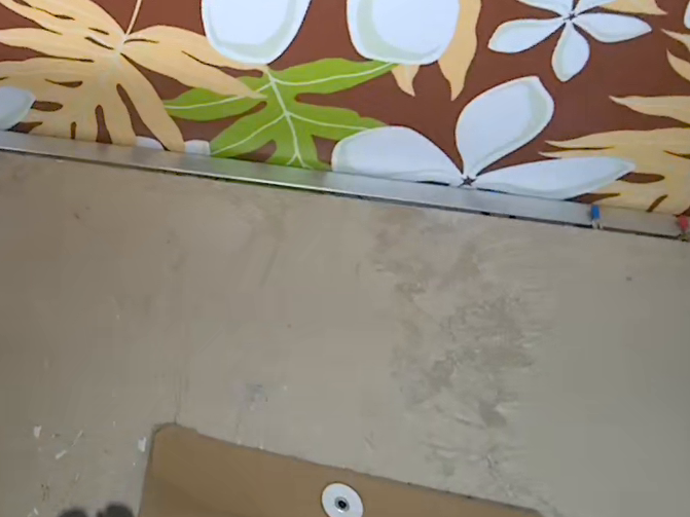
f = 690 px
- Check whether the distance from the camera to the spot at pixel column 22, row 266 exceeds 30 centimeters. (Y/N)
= Y.
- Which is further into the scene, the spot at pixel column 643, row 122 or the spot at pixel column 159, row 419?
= spot at pixel column 643, row 122
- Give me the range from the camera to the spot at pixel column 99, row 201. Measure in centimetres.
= 56.1
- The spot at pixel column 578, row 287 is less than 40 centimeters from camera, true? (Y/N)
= N.
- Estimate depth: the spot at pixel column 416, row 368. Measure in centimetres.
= 55.2
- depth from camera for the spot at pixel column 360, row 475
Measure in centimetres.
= 49.4
